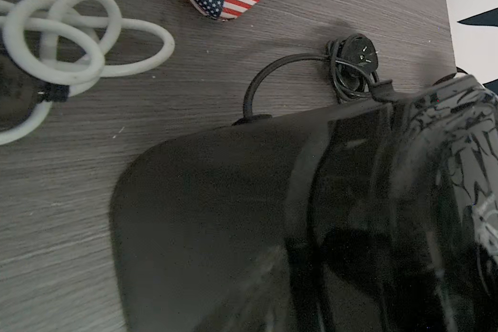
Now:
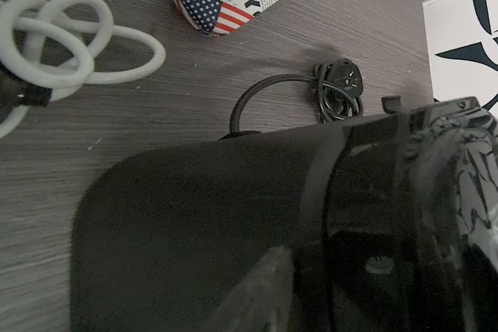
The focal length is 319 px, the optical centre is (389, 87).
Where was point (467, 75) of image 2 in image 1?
[491, 41]
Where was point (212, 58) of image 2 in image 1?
[223, 42]
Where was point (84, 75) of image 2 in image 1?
[95, 70]
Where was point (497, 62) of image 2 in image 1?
out of view
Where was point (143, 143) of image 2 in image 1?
[163, 130]
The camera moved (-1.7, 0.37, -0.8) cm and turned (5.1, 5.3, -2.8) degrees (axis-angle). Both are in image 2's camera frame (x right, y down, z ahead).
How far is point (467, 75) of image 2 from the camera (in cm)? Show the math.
In image 1: (491, 41)
Lens distortion: small
Without the rotation = (491, 41) rotated by (-5.1, -5.3, 2.8) degrees = (460, 75)
Parallax in x = 460 - 467 = -7 px, too small to triangulate
Depth by eye ~ 70.7 cm
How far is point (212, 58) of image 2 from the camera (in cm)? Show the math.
In image 1: (223, 42)
Lens distortion: small
Without the rotation = (223, 42) rotated by (-5.1, -5.3, 2.8) degrees = (187, 60)
Parallax in x = 187 - 212 = -25 px
Pixels from centre = 187 - 389 = -202 px
Depth = (focal length * move right - pixels from centre * move ahead) / parallax = (319 * (-1.7) - (-202) * (-0.8)) / (-25) = (-542.3 - 161.6) / (-25) = -703.9 / (-25) = 28.2 cm
